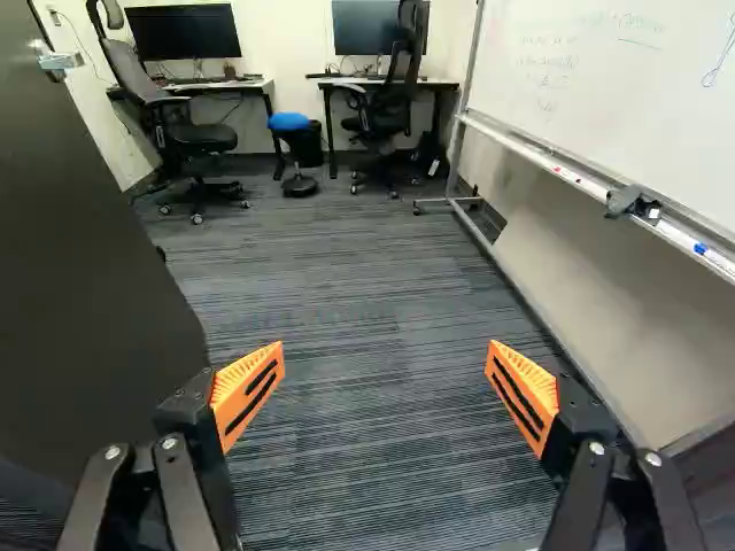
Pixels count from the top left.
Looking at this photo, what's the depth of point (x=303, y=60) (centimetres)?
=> 250.9
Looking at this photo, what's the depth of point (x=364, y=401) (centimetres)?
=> 100.2
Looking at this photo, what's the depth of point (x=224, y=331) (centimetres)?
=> 123.5
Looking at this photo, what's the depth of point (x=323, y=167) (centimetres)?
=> 291.8
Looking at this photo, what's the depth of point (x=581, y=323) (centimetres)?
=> 109.5
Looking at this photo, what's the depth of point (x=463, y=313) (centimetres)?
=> 133.1
